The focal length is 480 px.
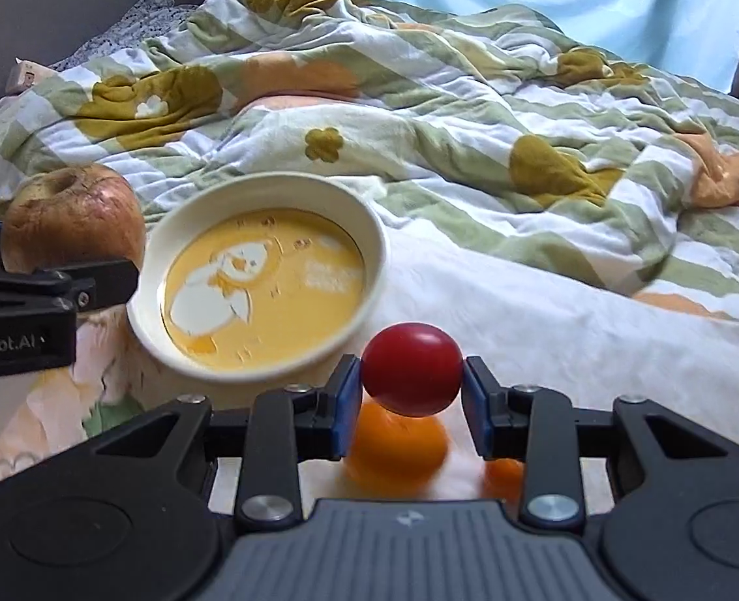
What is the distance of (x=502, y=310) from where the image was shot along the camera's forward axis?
0.34 meters

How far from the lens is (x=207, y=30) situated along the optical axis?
940mm

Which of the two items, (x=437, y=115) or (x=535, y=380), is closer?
(x=535, y=380)

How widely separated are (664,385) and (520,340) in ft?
0.35

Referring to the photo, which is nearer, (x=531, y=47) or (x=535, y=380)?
(x=535, y=380)

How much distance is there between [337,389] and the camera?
11.4 cm

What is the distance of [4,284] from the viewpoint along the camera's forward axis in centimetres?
11.4

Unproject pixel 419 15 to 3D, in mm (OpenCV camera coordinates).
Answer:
(126, -761, 1143)

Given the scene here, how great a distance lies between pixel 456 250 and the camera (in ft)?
1.29

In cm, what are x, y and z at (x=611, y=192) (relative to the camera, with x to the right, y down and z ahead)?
(33.6, -14.6, 60.6)

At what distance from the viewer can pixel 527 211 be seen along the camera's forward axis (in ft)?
2.15

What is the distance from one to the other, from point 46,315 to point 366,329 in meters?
0.23

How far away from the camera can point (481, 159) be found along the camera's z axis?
2.264 feet

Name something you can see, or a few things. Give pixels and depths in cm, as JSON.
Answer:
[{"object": "small red tomato", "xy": [412, 369], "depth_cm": 12.7}, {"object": "floral cloth", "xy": [663, 346], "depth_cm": 30.5}, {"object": "smaller orange", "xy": [500, 470], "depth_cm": 24.2}, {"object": "grey headboard", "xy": [43, 26], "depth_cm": 87.3}]

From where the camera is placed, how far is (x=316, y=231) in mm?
386

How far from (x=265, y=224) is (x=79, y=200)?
0.23 meters

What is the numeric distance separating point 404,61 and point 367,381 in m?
0.84

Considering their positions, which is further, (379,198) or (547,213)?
(379,198)
